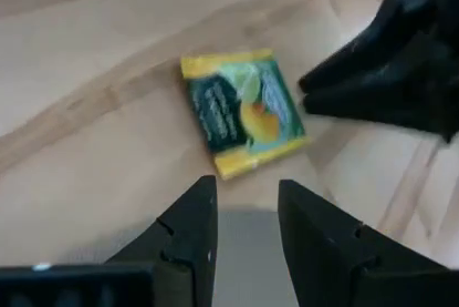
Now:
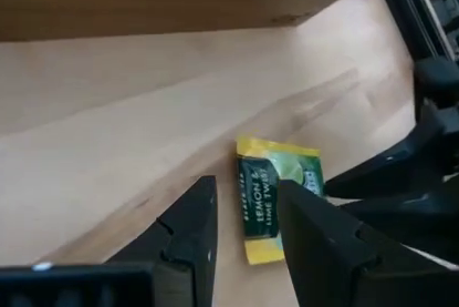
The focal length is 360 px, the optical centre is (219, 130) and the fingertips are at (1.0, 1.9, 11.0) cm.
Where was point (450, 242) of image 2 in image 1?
[413, 107]
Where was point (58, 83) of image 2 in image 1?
out of view
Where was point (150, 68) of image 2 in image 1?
out of view
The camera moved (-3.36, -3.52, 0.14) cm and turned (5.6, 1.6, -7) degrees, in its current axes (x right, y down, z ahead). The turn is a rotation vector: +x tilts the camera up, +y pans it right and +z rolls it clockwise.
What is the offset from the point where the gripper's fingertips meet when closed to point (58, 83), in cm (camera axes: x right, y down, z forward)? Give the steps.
Match in image 1: out of view, so can't triangulate
Estimated depth ≈ 14.5 cm
Right of the camera = (x - centre x) × depth / focal length = (58 - 219) × 14.5 / 360 = -6.5 cm
Down from the camera = (y - centre y) × depth / focal length = (83 - 130) × 14.5 / 360 = -1.9 cm
Offset = (right, down, depth) - fingertips = (-6.5, -1.9, 14.5) - (1.0, 1.9, 11.0) = (-7.5, -3.8, 3.5) cm
Is that point where the fingertips would close? no
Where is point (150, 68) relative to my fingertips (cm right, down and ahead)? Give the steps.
Match in image 1: out of view, so can't triangulate
Estimated depth ≈ 17.8 cm
Right of the camera = (x - centre x) × depth / focal length = (150 - 219) × 17.8 / 360 = -3.4 cm
Down from the camera = (y - centre y) × depth / focal length = (68 - 130) × 17.8 / 360 = -3.1 cm
Offset = (right, down, depth) - fingertips = (-3.4, -3.1, 17.8) - (1.0, 1.9, 11.0) = (-4.4, -5.0, 6.8) cm
Is that point where the fingertips would close? no
